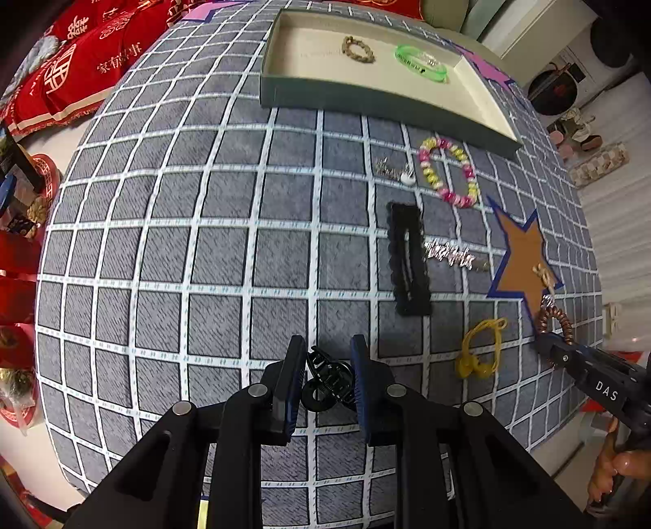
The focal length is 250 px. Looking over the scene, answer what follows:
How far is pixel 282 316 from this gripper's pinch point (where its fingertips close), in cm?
3.3

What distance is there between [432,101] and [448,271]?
0.202 metres

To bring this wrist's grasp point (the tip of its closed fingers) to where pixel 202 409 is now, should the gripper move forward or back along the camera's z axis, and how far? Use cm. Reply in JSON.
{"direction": "back", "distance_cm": 6.4}

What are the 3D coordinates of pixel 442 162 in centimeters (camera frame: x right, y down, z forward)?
(10.5, -10.6, 19.7)

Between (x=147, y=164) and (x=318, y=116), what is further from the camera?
(x=318, y=116)

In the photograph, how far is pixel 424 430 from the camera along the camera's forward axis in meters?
0.056

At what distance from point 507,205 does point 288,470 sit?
307 millimetres

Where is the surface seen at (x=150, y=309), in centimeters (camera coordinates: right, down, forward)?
(-11.1, 2.0, 12.7)

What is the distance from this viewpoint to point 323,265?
0.155 meters

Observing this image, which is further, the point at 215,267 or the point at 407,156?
the point at 407,156

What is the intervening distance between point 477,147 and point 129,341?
36.4 centimetres

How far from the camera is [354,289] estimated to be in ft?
0.514

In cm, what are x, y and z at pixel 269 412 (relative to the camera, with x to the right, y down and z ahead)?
(-1.8, 4.1, 6.8)

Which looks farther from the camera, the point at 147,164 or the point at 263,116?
the point at 263,116

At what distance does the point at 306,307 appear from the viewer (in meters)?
0.149

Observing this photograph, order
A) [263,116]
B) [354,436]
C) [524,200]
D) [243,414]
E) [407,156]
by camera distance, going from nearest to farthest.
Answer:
1. [243,414]
2. [354,436]
3. [263,116]
4. [407,156]
5. [524,200]

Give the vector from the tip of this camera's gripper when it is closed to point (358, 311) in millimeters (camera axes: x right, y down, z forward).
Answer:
(19, -14, 24)

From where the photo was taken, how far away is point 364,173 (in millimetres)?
175

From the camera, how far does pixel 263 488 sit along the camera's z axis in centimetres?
11.8

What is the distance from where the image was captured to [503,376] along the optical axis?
6.70 inches

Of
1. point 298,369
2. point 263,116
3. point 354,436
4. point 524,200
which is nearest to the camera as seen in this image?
point 298,369

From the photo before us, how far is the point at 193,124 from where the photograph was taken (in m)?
0.155

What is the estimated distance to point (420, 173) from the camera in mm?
187

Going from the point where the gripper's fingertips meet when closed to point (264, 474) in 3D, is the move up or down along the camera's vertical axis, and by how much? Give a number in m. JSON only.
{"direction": "down", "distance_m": 0.091}

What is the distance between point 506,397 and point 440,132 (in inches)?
10.39

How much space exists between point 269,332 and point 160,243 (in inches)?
3.66

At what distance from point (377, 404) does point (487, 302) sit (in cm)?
16.0
